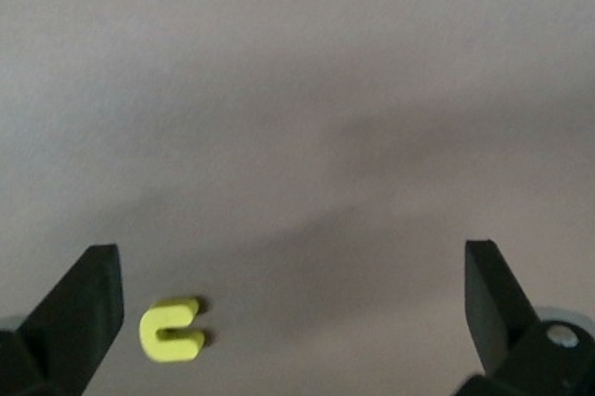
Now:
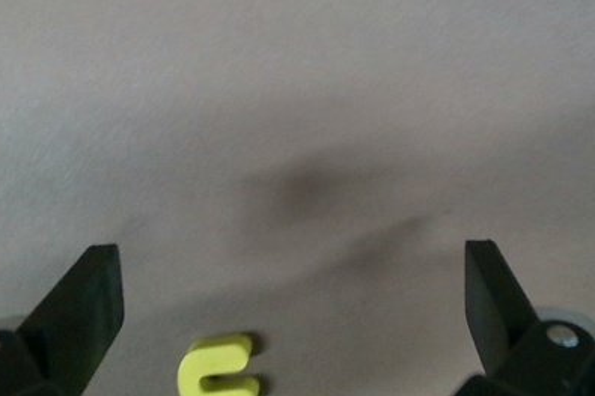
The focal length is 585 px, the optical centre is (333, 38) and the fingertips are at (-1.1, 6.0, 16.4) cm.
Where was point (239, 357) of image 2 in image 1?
[186, 315]
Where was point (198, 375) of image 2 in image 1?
[154, 328]
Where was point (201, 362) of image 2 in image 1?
[157, 317]
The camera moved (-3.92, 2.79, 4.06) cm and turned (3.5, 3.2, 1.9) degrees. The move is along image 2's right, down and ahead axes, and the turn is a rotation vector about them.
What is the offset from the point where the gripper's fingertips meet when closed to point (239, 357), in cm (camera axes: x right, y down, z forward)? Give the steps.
In image 1: (186, 315)
Lens distortion: small
With the camera's turn undone = (186, 315) rotated by (-3.5, -3.2, -1.9) degrees = (156, 371)
Shift in x = 156 - 239 = -83 px
Pixels from centre = 156 - 333 = -177 px
Depth = (focal length * move right - pixels from centre * move ahead) / shift = (585 * (-3.92) - (-177) * 4.06) / (-83) = (-2293.2 - (-718.62)) / (-83) = -1574.58 / (-83) = 19.0 cm
Right of the camera = (x - centre x) * depth / focal length = (239 - 333) * 19.0 / 585 = -3.1 cm
Down from the camera = (y - centre y) * depth / focal length = (357 - 38) * 19.0 / 585 = 10.4 cm
Offset = (right, down, depth) - fingertips = (-3.1, 10.4, 19.0) - (-1.1, 6.0, 16.4) = (-2.0, 4.4, 2.6) cm
If I closed now, would that point be between the fingertips? no
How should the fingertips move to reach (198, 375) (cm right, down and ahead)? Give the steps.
In image 1: (154, 328)
Lens distortion: small
With the camera's turn undone = (154, 328) rotated by (-3.5, -3.2, -1.9) degrees = (122, 387)
Shift in x = 122 - 198 = -76 px
Pixels from centre = 122 - 333 = -211 px
Depth = (focal length * move right - pixels from centre * move ahead) / shift = (585 * (-3.92) - (-211) * 4.06) / (-76) = (-2293.2 - (-856.66)) / (-76) = -1436.54 / (-76) = 18.9 cm
Right of the camera ~ -4.4 cm
Down from the camera ~ 11.1 cm
Offset = (right, down, depth) - fingertips = (-4.4, 11.1, 18.9) - (-1.1, 6.0, 16.4) = (-3.3, 5.1, 2.5) cm
If I closed now, would that point be between the fingertips? no
